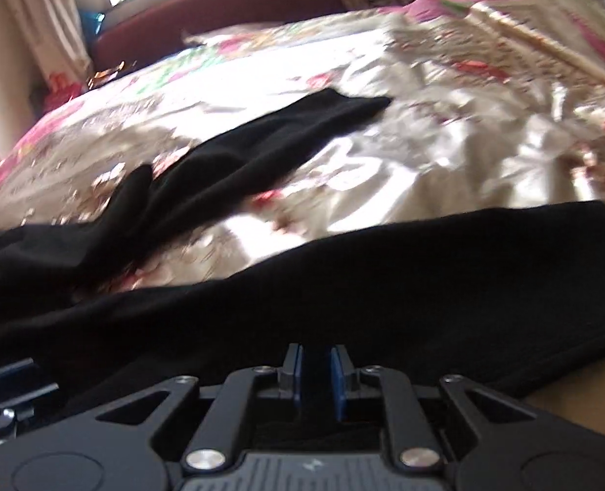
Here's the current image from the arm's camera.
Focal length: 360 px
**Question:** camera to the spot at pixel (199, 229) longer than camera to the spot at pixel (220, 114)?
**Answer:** no

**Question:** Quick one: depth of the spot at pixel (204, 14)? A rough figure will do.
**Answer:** about 174 cm

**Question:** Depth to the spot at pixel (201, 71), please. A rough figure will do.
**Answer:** about 80 cm

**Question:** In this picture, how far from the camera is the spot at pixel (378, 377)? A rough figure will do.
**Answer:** about 9 cm

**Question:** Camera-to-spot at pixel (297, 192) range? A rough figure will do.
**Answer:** about 32 cm

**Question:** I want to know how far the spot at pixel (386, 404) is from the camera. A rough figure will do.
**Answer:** about 8 cm

